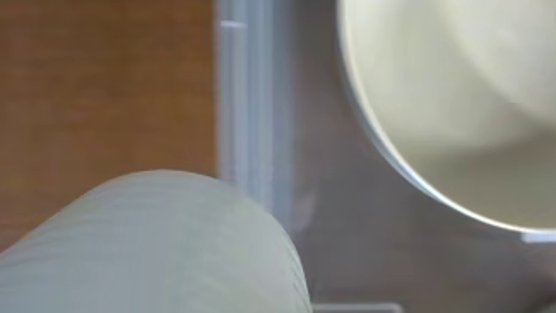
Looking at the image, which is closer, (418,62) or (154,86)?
(418,62)

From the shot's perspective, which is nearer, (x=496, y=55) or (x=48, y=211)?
(x=496, y=55)

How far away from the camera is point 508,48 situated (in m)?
0.32

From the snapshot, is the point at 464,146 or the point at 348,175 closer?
the point at 464,146

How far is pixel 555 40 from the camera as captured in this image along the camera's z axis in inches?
12.44

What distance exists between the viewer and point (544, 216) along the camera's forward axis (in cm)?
26.1

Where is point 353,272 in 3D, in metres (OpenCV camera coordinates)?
(0.047, 0.073, 0.342)

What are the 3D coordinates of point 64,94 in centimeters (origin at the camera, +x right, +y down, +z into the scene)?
(-12.9, -3.7, 35.4)

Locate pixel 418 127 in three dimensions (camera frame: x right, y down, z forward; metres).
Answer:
(0.077, -0.016, 0.300)

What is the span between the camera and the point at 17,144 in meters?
0.36

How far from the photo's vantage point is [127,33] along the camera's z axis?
35.1 centimetres

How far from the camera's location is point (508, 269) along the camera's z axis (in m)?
0.34

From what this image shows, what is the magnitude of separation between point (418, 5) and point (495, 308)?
192 millimetres

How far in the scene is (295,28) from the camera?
0.34 meters

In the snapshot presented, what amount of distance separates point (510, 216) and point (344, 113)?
4.79 inches

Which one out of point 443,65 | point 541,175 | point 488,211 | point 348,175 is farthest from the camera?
point 348,175

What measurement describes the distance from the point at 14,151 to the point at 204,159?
0.381 ft

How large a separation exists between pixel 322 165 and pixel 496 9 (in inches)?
5.40

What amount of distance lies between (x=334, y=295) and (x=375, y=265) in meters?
0.03

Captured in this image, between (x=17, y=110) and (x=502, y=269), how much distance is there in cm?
31.5

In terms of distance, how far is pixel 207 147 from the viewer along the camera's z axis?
1.142 feet

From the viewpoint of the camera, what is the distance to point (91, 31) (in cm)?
35.2

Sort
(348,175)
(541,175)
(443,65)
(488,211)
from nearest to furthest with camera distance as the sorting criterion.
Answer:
1. (488,211)
2. (541,175)
3. (443,65)
4. (348,175)
